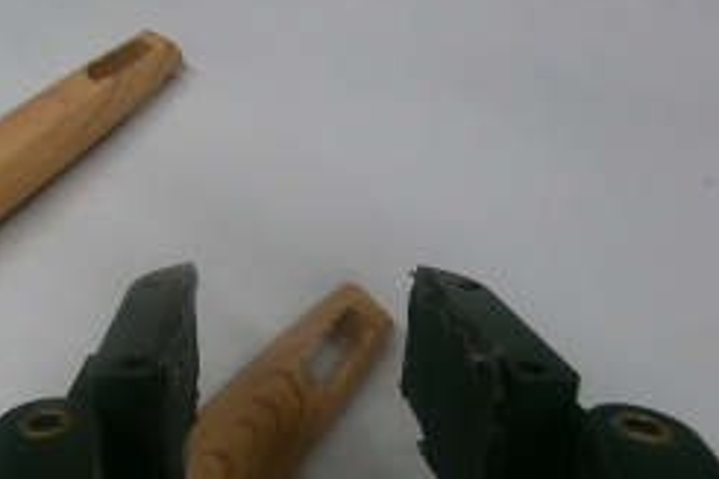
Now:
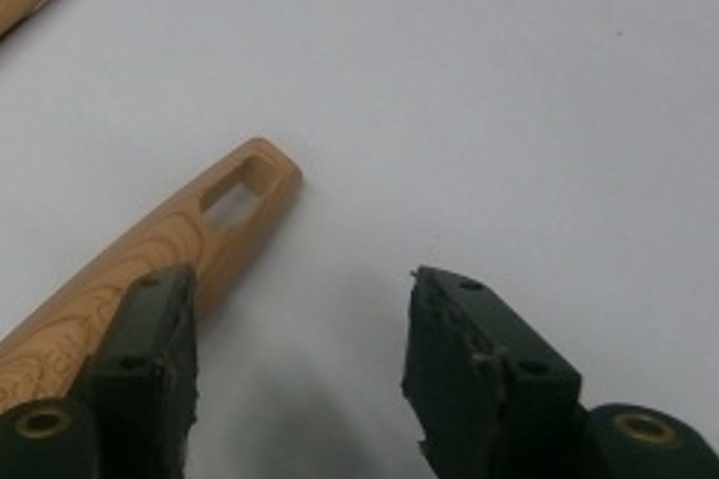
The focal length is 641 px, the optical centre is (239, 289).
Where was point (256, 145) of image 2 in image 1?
[352, 295]
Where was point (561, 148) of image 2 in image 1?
[648, 306]
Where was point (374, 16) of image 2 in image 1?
[463, 145]
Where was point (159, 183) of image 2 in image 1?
[250, 315]
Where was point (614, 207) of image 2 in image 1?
[700, 376]
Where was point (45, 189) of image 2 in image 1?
hidden
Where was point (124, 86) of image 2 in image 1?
[217, 205]
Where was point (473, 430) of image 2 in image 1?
on the gripper
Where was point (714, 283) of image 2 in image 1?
out of view
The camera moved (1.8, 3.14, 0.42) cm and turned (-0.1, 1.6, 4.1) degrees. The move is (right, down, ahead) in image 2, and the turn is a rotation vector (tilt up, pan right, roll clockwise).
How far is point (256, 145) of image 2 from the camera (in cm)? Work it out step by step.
Match in image 1: (352, 295)
Lens distortion: small
With the camera's turn undone = (352, 295) rotated by (0.1, -1.6, -4.1) degrees = (334, 286)
Shift in y = 286 − 145 = 141 px
Pixels from centre = 286 − 289 = -3 px
Depth = (focal length × move down − pixels from centre × move ahead) ÷ shift = (641 × 3.14 − (-3) × 0.42) ÷ 141 = (2012.74 − (-1.26)) ÷ 141 = 2014 ÷ 141 = 14.3 cm
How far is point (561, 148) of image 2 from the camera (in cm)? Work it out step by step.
Match in image 1: (648, 306)
Lens distortion: small
With the camera's turn undone = (648, 306) rotated by (0.1, -1.6, -4.1) degrees = (623, 276)
Shift in y = 276 − 148 = 128 px
Pixels from centre = 276 − 289 = -13 px
Depth = (focal length × move down − pixels from centre × move ahead) ÷ shift = (641 × 3.14 − (-13) × 0.42) ÷ 128 = (2012.74 − (-5.46)) ÷ 128 = 2018.2 ÷ 128 = 15.8 cm
